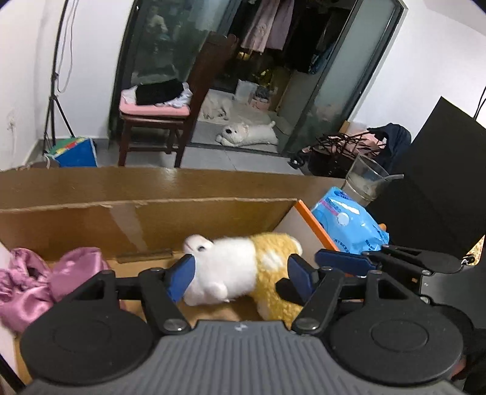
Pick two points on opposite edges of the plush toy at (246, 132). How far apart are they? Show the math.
Actual size ~ 19.6 cm
Opposite edges: (246, 124), (247, 145)
Apparent size = sqrt((247 - 246)**2 + (145 - 124)**2) = 21 px
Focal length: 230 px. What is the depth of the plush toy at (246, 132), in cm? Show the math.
Depth = focal length * actual size / apparent size = 230 * 19.6 / 21 = 214.7 cm
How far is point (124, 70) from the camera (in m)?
1.160
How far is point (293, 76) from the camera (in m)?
2.957
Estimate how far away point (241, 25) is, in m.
2.200
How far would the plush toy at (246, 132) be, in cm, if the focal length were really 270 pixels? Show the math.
Depth = focal length * actual size / apparent size = 270 * 19.6 / 21 = 252.0 cm
